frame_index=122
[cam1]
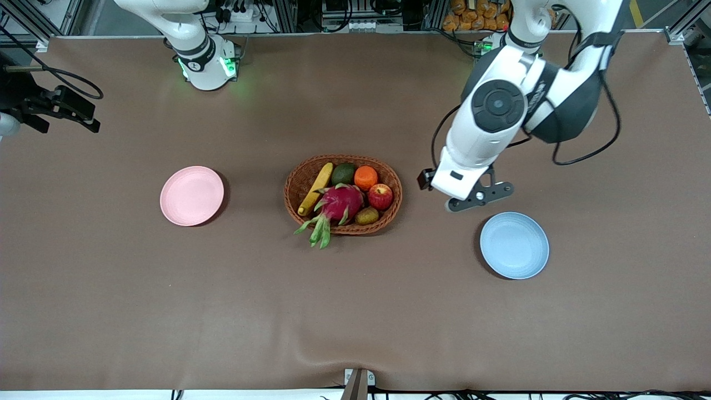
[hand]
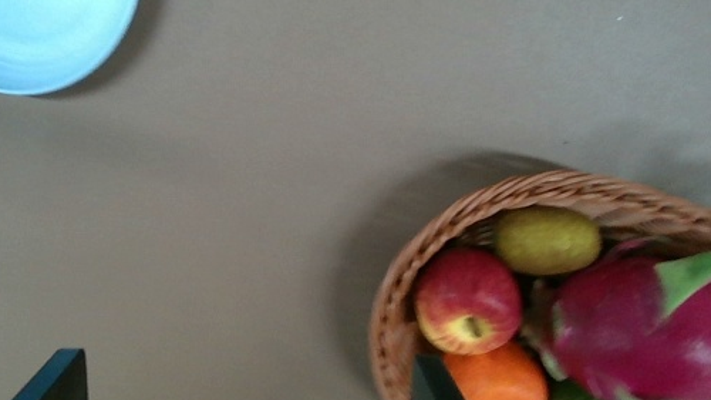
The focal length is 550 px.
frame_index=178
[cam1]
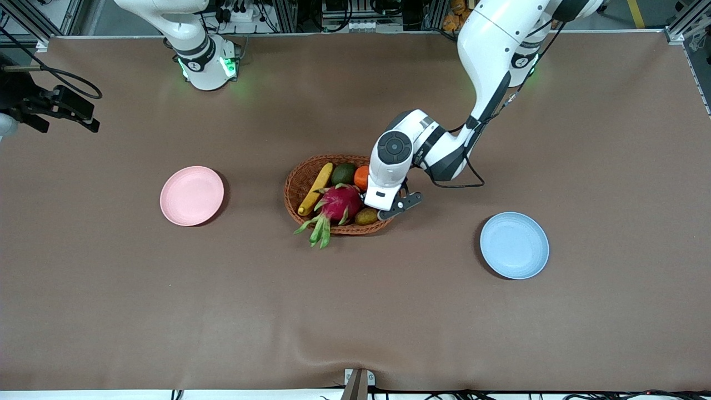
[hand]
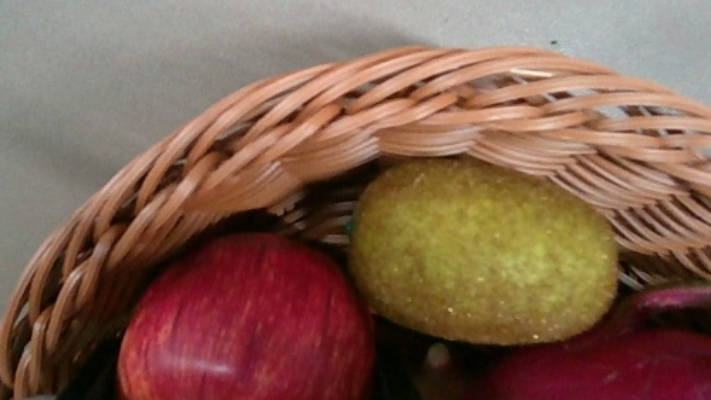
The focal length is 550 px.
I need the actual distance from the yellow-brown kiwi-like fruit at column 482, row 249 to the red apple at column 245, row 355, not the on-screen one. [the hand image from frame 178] 5.9 centimetres.
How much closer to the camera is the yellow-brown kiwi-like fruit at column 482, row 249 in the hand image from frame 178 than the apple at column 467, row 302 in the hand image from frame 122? 23.3 centimetres.
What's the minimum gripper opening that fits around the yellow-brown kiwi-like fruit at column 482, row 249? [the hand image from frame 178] 4.5 centimetres.
